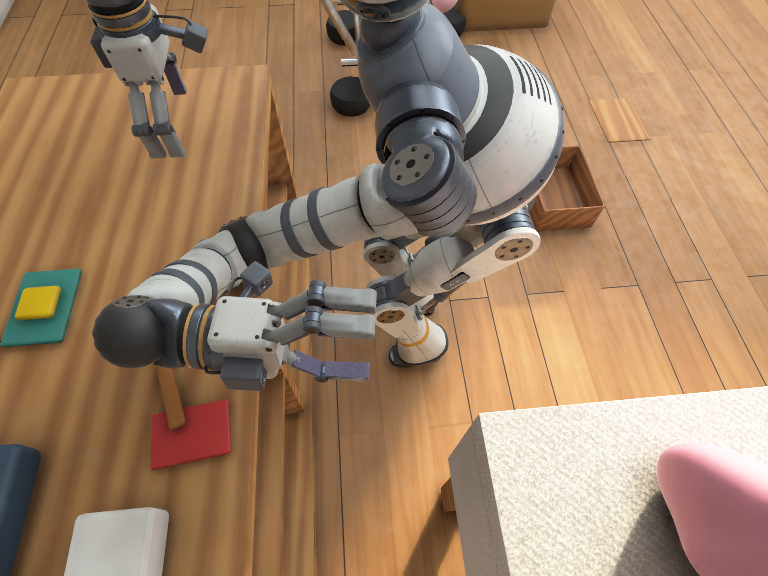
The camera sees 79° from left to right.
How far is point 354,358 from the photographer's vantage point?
1.457 metres

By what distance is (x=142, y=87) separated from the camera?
0.994 m

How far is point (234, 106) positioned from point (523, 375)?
1.083 metres

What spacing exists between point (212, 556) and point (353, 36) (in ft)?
7.334

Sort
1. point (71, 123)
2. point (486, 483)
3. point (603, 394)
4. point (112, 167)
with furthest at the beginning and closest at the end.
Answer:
point (603, 394)
point (71, 123)
point (112, 167)
point (486, 483)

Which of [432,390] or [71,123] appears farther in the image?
[432,390]

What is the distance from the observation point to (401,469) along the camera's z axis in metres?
1.296

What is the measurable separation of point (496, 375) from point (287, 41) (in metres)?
1.866

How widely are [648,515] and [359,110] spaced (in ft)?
5.822

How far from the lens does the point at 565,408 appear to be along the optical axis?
0.678m

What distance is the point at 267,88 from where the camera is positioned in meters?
1.000

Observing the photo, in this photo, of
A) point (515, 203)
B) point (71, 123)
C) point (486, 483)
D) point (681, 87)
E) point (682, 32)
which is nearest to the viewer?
point (486, 483)

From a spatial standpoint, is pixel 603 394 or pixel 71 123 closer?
pixel 71 123

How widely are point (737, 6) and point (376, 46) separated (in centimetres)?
283.3

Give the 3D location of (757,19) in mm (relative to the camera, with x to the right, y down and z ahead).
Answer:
(1899, -1365, 2377)

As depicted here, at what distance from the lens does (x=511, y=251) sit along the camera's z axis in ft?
3.035

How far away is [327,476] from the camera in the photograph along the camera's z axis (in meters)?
1.286

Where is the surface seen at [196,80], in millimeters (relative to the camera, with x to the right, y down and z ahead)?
(-404, -447, 1007)

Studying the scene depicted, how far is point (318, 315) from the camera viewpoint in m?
0.387

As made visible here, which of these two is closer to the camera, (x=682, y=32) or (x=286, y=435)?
(x=286, y=435)

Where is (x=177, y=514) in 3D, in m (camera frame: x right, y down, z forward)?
(-0.260, 0.285, 0.589)

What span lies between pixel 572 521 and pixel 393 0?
0.663 meters

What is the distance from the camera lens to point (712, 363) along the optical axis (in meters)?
1.456
